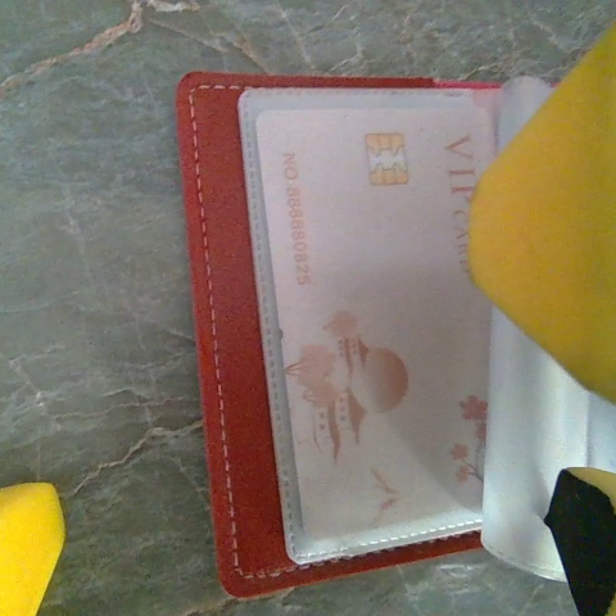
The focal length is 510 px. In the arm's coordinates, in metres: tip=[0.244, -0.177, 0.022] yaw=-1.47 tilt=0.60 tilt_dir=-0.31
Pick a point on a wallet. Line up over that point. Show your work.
Wallet: pixel (390, 426)
Spot straight below the gripper: (296, 488)
Offset right in the picture ≈ 0.020 m
Offset up in the picture ≈ 0.011 m
Picture right, in the arm's axes = (cos(yaw), sin(yaw)) = (cos(-1.47), sin(-1.47)) = (0.101, -0.995)
Picture up, in the arm's axes = (-sin(yaw), cos(yaw)) = (0.995, 0.101)
Move = offset right · picture right + offset up · picture up = 0.020 · (0.101, -0.995) + 0.011 · (0.995, 0.101) = (0.013, -0.019) m
Goal = tip + move = (0.244, -0.177) + (0.013, -0.019) = (0.257, -0.196) m
Distance to move = √(0.013² + (-0.019)²) = 0.023 m
Lined up before moving (within 0.02 m)? 0.023 ≥ 0.02, so no
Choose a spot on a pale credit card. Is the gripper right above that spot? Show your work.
Pale credit card: pixel (362, 176)
Spot straight below the gripper: (296, 488)
Offset right in the picture ≈ 0.015 m
Offset up in the picture ≈ 0.064 m
Picture right, in the arm's axes = (cos(yaw), sin(yaw)) = (cos(-1.47), sin(-1.47)) = (0.101, -0.995)
Picture up, in the arm's axes = (-sin(yaw), cos(yaw)) = (0.995, 0.101)
Move = offset right · picture right + offset up · picture up = 0.015 · (0.101, -0.995) + 0.064 · (0.995, 0.101) = (0.065, -0.008) m
Goal = tip + move = (0.244, -0.177) + (0.065, -0.008) = (0.309, -0.185) m
Distance to move = √(0.065² + (-0.008)²) = 0.065 m
Lined up (within 0.02 m)? 0.065 ≥ 0.02, so no
